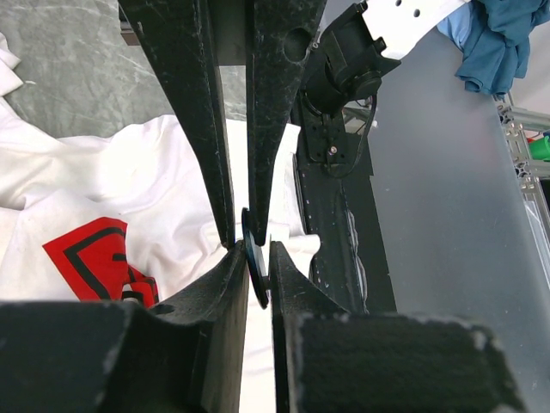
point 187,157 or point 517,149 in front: point 187,157
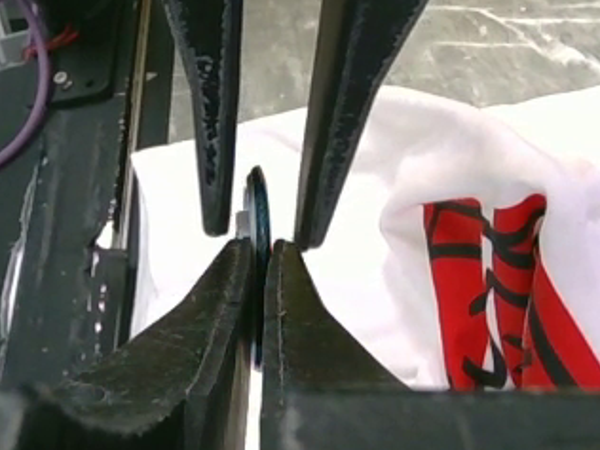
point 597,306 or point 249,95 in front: point 597,306
